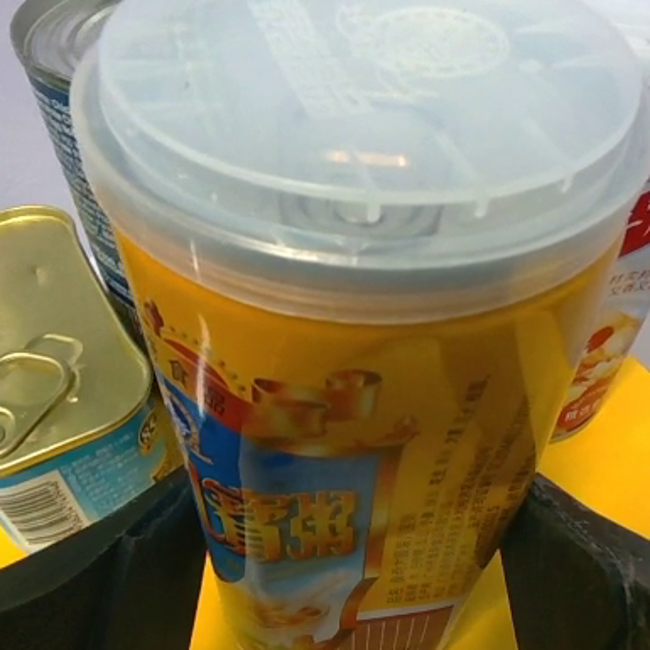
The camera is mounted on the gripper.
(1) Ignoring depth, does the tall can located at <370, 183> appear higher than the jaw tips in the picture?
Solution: Yes.
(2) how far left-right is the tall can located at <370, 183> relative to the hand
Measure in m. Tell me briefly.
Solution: Best guess: 0.002 m right.
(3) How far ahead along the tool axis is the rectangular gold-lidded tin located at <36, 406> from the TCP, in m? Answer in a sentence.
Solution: It's 0.020 m.
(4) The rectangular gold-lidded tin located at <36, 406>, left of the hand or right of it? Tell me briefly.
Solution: Left, that's it.
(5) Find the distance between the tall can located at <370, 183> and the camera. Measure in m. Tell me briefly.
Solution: Estimated at 0.062 m.
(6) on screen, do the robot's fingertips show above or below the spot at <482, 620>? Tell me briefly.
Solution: In the picture, the robot's fingertips are above the spot at <482, 620>.
